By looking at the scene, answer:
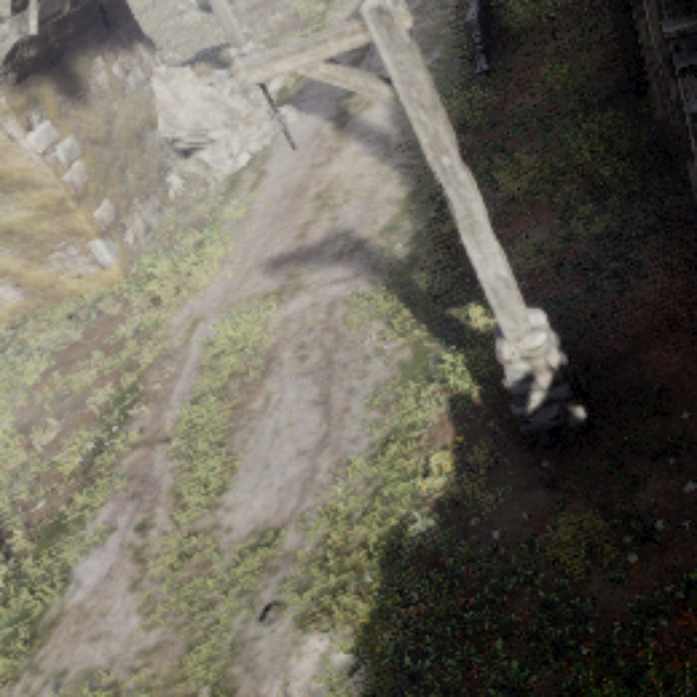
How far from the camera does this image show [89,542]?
11.2 meters

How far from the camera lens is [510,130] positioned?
578 inches

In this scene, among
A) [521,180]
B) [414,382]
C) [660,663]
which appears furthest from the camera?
[521,180]

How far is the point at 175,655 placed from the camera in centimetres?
933

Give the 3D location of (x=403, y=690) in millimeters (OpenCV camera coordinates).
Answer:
(560, 2804, 7895)

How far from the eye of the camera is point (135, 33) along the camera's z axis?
1942cm

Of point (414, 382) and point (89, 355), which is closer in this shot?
point (414, 382)

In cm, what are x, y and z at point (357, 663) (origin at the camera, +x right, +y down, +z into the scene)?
(19, 265, 816)

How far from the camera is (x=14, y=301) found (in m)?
17.2

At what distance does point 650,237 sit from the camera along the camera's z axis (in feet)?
34.8

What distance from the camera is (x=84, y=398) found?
14314mm

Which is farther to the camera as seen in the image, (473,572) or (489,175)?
(489,175)

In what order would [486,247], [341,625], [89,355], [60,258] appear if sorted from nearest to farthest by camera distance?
[486,247] < [341,625] < [89,355] < [60,258]

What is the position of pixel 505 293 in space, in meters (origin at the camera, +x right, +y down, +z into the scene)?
(1.55, -0.55, 8.25)

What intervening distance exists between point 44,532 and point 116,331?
13.5ft

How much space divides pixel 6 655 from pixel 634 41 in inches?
460

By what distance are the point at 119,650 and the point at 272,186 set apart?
368 inches

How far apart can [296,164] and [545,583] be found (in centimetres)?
1119

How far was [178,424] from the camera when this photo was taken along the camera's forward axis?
11999mm

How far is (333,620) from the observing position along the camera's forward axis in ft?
28.3

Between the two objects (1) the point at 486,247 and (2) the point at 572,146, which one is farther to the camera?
(2) the point at 572,146

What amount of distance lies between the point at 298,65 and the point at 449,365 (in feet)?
14.5

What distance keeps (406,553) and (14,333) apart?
1060 centimetres
